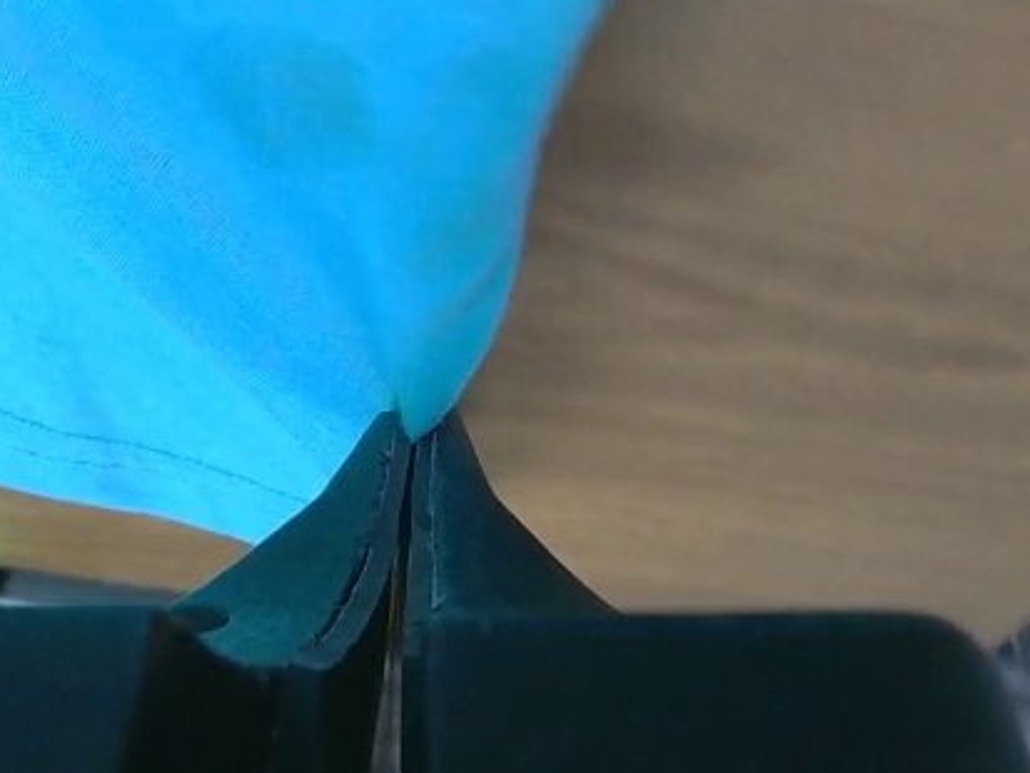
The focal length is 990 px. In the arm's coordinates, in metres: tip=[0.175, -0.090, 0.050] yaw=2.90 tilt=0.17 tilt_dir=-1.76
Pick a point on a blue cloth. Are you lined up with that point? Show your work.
Blue cloth: pixel (113, 43)
Going straight down, the gripper lands at: (423, 340)
Gap right in the image ≈ -0.042 m
Gap up in the image ≈ 0.052 m
Image right, in the arm's axes = (cos(yaw), sin(yaw)) = (cos(2.90), sin(2.90)) = (-0.971, 0.239)
Image up, in the arm's axes = (-sin(yaw), cos(yaw)) = (-0.239, -0.971)
Move = gap right · image right + gap up · image up = -0.042 · (-0.971, 0.239) + 0.052 · (-0.239, -0.971) = (0.028, -0.061) m
Goal = tip + move = (0.175, -0.090) + (0.028, -0.061) = (0.203, -0.151) m
Distance to move = √(0.028² + (-0.061)²) = 0.067 m
Lined up (within 0.02 m)? 0.067 ≥ 0.02, so no
